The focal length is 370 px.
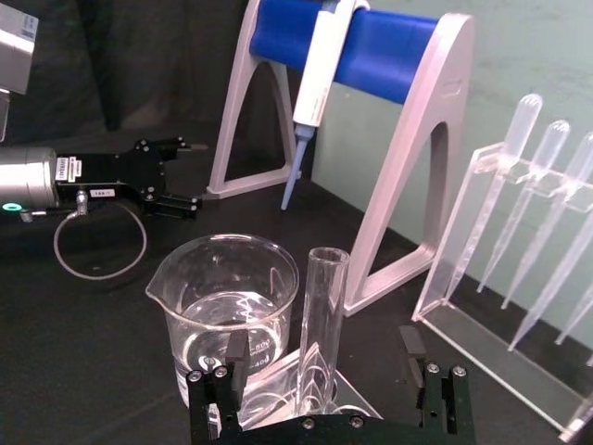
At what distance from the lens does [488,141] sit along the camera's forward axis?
25.87 inches

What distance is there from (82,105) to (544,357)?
0.808 metres

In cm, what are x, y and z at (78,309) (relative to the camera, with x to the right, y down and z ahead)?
(-21.5, 8.5, 35.8)

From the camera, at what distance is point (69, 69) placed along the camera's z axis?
2.101ft

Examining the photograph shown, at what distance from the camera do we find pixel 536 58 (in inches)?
22.16

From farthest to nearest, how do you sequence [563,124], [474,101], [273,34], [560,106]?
[474,101] > [560,106] > [273,34] > [563,124]

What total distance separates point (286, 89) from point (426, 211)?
0.270 meters

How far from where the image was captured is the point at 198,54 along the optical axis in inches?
29.80

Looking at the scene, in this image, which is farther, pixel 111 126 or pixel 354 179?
pixel 354 179

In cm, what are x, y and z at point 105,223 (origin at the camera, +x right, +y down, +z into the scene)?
(-24.9, 0.1, 47.4)

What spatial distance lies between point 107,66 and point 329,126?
0.521 meters

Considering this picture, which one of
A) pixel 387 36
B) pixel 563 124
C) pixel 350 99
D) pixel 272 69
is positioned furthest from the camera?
pixel 350 99

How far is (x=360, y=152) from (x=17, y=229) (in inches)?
27.64

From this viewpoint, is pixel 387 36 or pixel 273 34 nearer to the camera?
pixel 387 36

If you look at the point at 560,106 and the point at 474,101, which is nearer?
the point at 560,106

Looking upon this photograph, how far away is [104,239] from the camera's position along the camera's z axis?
1.470 ft

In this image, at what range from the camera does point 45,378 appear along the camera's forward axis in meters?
0.295

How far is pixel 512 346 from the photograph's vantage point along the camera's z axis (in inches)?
12.91

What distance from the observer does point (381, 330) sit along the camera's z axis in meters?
0.364

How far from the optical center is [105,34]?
0.647 meters

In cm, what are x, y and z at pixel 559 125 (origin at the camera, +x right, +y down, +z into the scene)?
(17.9, -6.6, 24.5)

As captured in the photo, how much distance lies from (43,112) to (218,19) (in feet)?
1.237

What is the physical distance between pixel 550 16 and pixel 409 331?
0.610m
